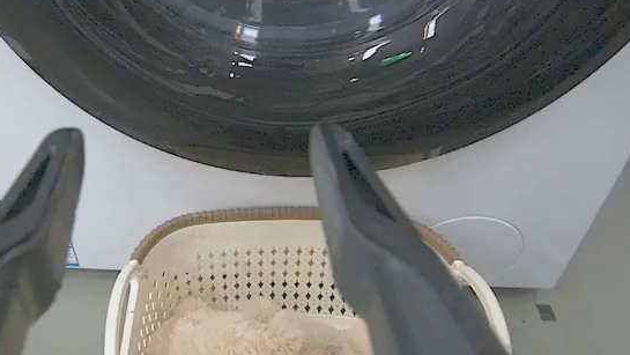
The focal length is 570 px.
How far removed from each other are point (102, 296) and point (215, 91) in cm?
35.0

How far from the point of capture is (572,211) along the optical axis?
588 millimetres

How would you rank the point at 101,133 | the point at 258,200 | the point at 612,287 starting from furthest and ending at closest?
the point at 612,287
the point at 258,200
the point at 101,133

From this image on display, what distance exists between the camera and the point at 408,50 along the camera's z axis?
16.45 inches

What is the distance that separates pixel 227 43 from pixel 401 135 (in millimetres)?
153

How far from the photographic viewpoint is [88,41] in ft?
1.274

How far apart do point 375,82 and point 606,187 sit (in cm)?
27.2

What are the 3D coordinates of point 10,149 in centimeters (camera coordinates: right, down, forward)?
(-28.7, -2.4, 50.0)

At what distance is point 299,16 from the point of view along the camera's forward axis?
455 mm

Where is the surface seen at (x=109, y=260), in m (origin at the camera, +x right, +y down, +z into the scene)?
(-0.231, 0.095, 0.624)

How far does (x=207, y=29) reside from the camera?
44.2cm

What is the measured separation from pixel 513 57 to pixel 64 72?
0.323 m

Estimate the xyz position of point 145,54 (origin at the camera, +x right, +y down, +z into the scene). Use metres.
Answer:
(-0.127, -0.091, 0.407)

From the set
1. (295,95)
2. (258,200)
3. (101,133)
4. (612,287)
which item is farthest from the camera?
(612,287)

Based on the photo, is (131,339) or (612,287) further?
(612,287)

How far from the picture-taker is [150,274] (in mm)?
527

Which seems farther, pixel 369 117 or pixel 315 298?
pixel 315 298

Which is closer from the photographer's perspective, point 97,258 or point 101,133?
point 101,133

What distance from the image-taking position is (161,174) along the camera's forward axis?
1.742 feet

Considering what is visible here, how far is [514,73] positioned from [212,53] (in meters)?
0.217

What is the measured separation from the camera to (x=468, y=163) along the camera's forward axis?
1.761 feet

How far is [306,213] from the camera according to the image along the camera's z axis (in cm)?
56.4

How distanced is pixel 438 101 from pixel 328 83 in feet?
0.260
